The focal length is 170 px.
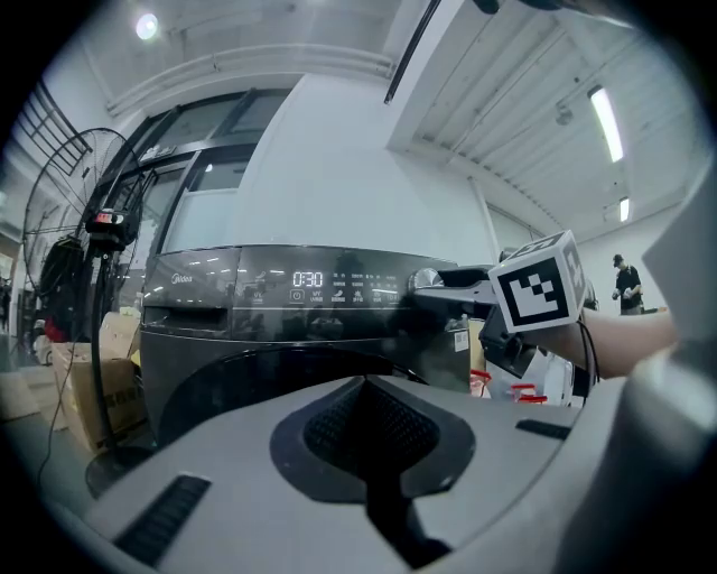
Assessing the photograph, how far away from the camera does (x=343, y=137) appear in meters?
1.26

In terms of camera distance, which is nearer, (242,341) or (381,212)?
(242,341)

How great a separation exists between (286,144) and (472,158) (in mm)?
2084

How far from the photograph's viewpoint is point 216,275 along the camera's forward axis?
0.19 metres

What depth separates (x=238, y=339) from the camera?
0.537 feet

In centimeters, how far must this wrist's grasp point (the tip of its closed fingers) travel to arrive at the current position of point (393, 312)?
10.7

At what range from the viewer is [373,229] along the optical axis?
44.63 inches

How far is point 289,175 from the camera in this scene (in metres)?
1.06

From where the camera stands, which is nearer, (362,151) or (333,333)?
(333,333)

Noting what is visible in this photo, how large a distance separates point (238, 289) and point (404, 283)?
232 mm

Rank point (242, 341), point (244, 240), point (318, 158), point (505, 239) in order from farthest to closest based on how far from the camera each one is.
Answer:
point (505, 239) → point (318, 158) → point (244, 240) → point (242, 341)

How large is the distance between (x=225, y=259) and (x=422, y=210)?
145.1 centimetres

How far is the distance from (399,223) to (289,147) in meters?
1.14

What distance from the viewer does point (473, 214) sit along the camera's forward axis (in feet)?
4.88

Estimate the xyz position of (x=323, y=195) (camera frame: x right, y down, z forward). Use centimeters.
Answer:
(-26.9, -67.2, 109.2)

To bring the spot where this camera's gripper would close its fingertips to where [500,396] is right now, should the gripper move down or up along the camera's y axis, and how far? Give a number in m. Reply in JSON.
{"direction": "down", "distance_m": 0.741}

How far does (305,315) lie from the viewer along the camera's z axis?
18.5 centimetres

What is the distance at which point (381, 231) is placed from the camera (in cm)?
114.7

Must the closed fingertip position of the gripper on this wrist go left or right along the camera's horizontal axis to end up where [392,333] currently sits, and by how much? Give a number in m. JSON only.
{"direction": "right", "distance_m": 0.030}

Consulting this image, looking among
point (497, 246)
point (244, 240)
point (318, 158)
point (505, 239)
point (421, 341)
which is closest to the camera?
point (421, 341)

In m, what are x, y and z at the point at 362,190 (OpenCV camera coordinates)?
(0.010, -0.766, 1.179)

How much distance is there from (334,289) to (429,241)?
4.095 ft

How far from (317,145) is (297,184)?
51.3 cm

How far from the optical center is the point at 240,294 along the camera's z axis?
0.19 metres

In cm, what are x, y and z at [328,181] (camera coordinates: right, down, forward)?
(-24.2, -81.9, 112.5)

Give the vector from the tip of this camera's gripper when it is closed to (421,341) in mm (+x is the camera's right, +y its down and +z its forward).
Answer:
(70, 12, 94)

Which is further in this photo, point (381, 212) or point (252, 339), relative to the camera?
point (381, 212)
